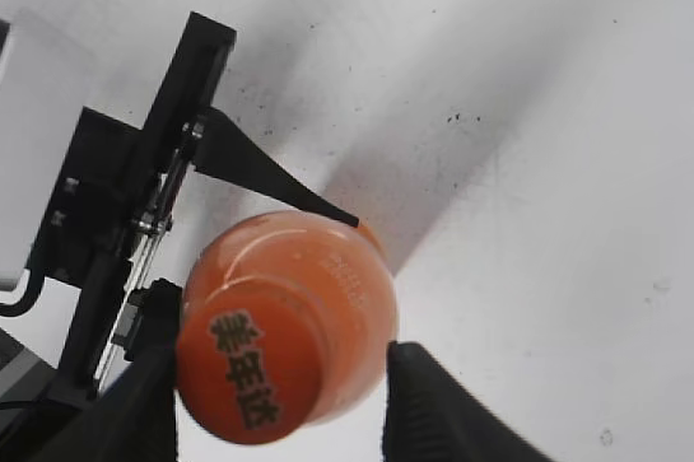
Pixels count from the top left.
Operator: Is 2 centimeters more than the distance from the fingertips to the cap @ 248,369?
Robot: Yes.
